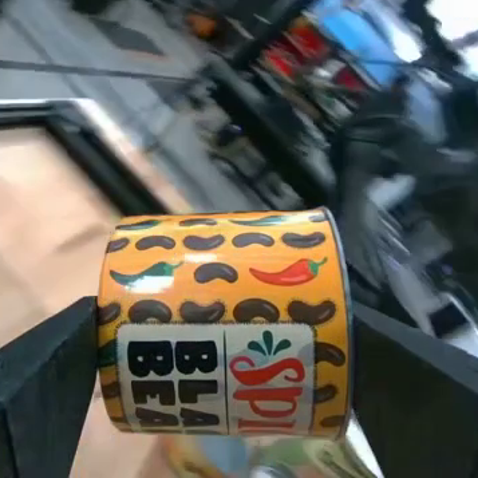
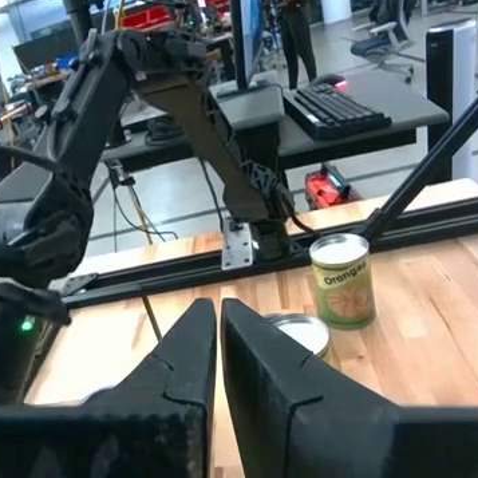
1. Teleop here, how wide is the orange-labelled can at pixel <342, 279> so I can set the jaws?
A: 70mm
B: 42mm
A
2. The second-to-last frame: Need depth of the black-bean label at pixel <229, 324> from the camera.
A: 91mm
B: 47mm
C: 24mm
A
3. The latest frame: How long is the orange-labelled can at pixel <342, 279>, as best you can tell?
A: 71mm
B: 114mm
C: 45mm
B
